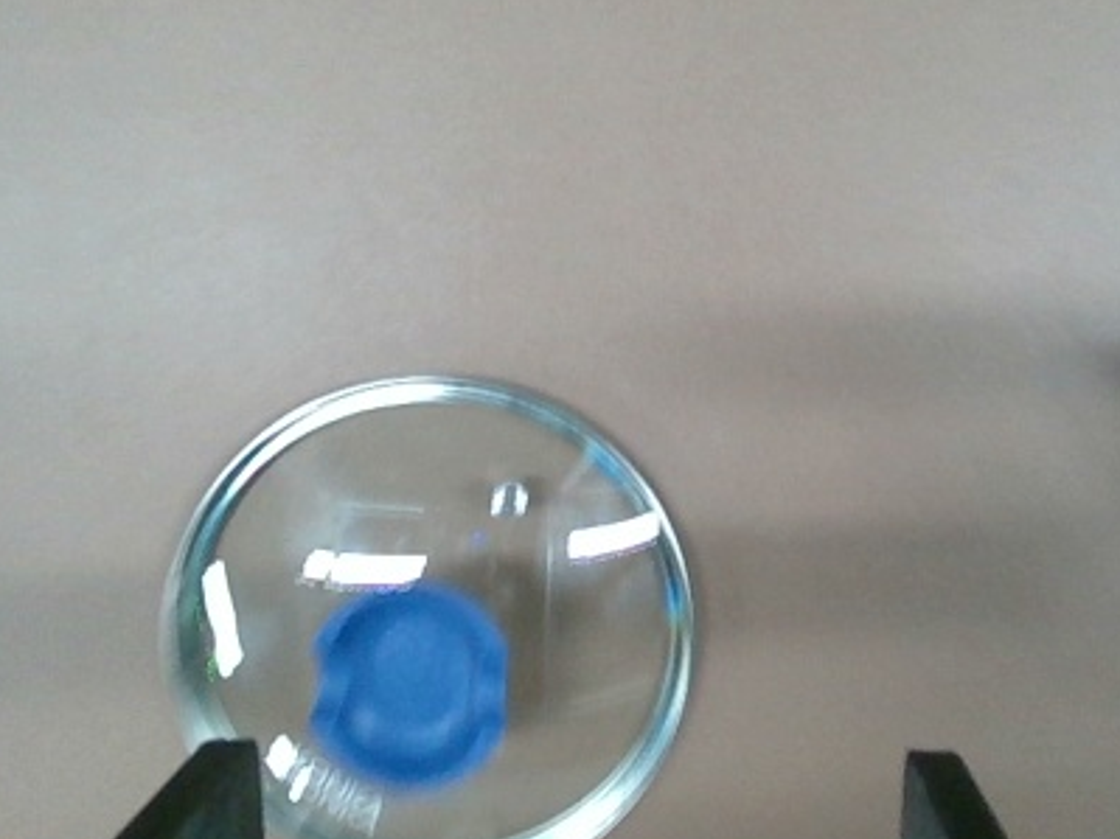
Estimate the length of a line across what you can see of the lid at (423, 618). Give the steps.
Real size: about 17.6 cm
Edges: (250, 445), (621, 816)
Size in pixels = sqrt((621 - 250)^2 + (816 - 445)^2) = 525 px
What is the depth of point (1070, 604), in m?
0.376
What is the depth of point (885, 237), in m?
0.362
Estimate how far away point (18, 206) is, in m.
0.345
